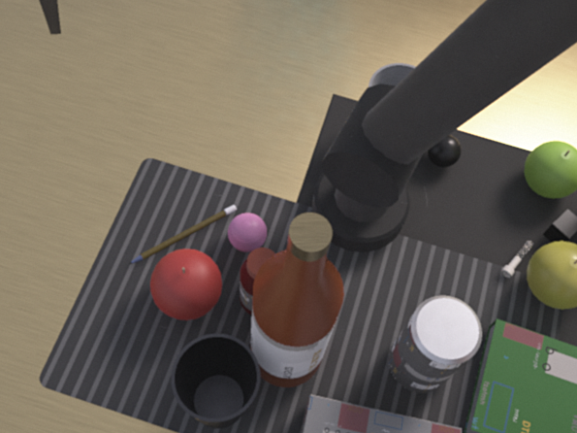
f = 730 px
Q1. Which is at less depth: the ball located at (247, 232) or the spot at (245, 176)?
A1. the ball located at (247, 232)

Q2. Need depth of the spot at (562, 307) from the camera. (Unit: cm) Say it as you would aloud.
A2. seventy-eight centimetres

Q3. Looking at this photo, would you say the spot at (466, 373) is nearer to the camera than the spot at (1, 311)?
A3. yes

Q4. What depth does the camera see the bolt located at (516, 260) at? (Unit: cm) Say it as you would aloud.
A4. eighty-two centimetres

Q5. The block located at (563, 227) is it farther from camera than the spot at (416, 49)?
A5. no

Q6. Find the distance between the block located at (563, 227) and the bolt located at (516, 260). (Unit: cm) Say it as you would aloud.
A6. seven centimetres

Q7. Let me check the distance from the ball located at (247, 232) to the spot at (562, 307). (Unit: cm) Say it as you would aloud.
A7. thirty-five centimetres

